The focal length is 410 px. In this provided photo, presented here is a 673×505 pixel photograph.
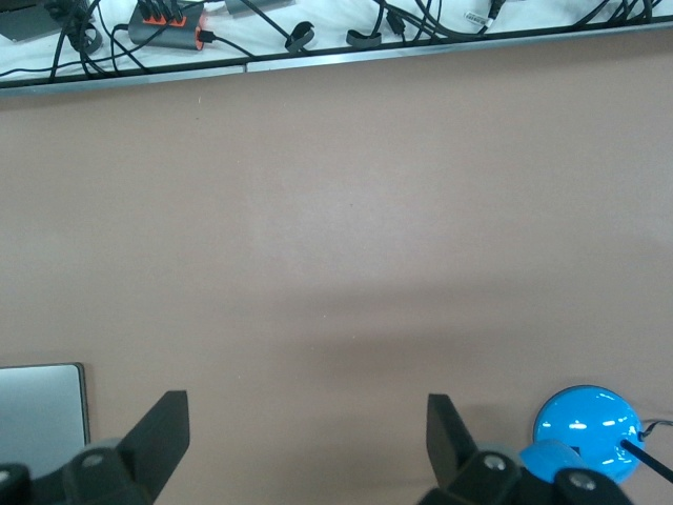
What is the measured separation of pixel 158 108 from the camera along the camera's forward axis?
56.8 cm

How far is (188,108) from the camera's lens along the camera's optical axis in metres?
0.566

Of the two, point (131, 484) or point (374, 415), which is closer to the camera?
point (131, 484)

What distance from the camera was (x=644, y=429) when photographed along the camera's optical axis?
54.2cm

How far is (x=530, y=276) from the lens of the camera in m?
0.547

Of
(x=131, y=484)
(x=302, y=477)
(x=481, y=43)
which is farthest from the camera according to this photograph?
(x=302, y=477)

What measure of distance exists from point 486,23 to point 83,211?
2.007 feet

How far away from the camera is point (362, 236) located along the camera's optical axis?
55.7 cm

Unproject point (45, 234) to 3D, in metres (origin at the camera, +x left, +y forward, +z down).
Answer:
(0.422, 0.579, -0.029)

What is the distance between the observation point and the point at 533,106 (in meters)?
0.542

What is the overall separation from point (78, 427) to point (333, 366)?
0.375 metres

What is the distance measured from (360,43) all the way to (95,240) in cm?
45.8

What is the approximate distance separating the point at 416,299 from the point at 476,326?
0.293 ft

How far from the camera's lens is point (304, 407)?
56.5 centimetres

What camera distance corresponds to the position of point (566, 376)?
1.794ft

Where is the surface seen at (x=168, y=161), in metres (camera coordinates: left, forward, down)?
(0.239, 0.568, -0.130)
